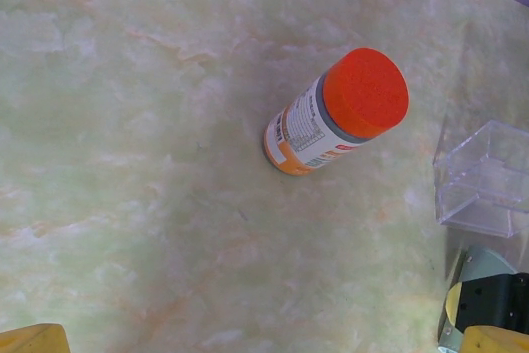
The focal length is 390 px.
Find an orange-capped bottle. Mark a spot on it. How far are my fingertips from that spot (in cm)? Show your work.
Where the fingertips would meet: at (262, 320), depth ≈ 9.5 cm
Orange-capped bottle: at (359, 100), depth ≈ 22.7 cm
Forward = object depth − fingertip depth = 22.7 − 9.5 = 13.2 cm
Right of the fingertips ≈ 5.8 cm
Down from the fingertips ≈ -8.6 cm
Total distance = √(forward² + right² + down²) = √(13.2² + 5.8² + (-8.6)²) = 16.8 cm
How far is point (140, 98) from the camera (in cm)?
28.5
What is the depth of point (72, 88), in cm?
26.7
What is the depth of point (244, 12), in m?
0.342
